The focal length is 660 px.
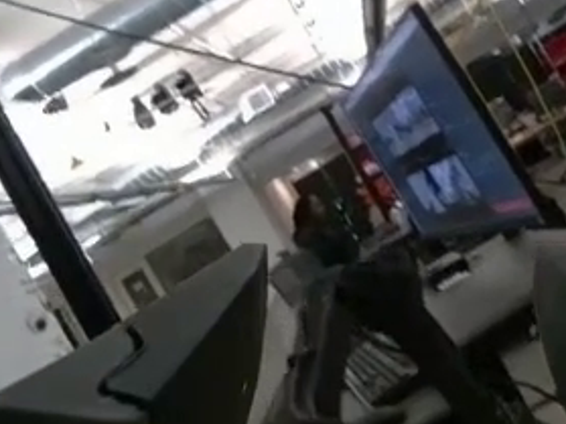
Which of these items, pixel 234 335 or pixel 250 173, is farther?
pixel 250 173

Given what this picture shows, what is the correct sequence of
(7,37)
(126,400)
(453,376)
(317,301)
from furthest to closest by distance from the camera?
1. (7,37)
2. (453,376)
3. (317,301)
4. (126,400)

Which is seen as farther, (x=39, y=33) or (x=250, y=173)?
(x=250, y=173)

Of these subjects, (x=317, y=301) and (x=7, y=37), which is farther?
(x=7, y=37)

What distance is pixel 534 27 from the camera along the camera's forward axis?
15.957 ft

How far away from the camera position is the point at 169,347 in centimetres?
7.1

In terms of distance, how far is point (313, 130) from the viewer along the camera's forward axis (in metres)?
5.229

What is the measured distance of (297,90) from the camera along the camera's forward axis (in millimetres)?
5208

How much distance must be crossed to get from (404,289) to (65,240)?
0.408 meters

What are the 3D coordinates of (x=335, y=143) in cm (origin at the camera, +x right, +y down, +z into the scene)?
(42.9, -55.5, 522.1)

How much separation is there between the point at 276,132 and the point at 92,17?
1831 mm

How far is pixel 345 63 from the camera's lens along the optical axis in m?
5.082

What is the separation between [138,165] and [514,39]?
3103mm

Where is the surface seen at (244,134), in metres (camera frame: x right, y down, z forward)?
(-0.296, -0.619, 5.256)

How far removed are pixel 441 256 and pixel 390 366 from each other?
46.7 centimetres

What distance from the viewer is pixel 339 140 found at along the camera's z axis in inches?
205.45

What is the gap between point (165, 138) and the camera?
526.6cm

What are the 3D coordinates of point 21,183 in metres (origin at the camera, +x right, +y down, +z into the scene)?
(-0.310, -0.036, 0.813)

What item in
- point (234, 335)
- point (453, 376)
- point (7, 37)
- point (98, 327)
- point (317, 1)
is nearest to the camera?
point (234, 335)

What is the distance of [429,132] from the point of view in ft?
4.206

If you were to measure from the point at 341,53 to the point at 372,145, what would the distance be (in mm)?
3589

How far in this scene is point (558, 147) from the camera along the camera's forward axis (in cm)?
500.9

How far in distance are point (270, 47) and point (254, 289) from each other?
17.043 ft
